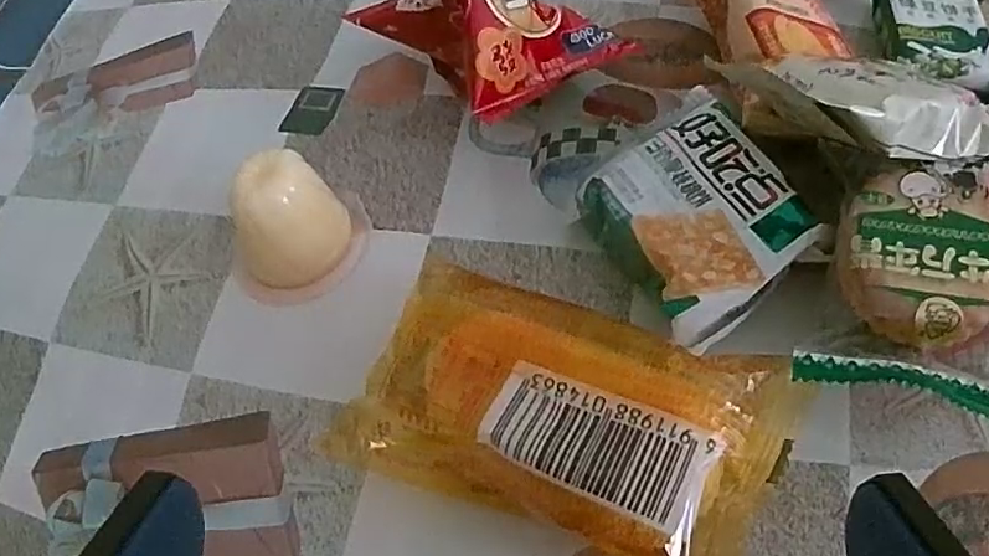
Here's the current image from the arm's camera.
After mirroring the image horizontally, which of the two has the larger x coordinate, the green cracker packet seen at (691,211) or the red packet seen at (498,44)?
=> The red packet
If paint floods the photo upward from the bottom, does the red packet seen at (498,44) stay clear of it longer than the barcode?
=> Yes
Would an on-camera flash light the red packet seen at (498,44) more strongly than the barcode?
=> No
Which side of the green cracker packet seen at (691,211) is the inner side, facing the red packet seen at (498,44), in the image, left or right?
=> Left
Pulled directly away from the camera, would the barcode lead the way ahead of the red packet seen at (498,44)?
=> No
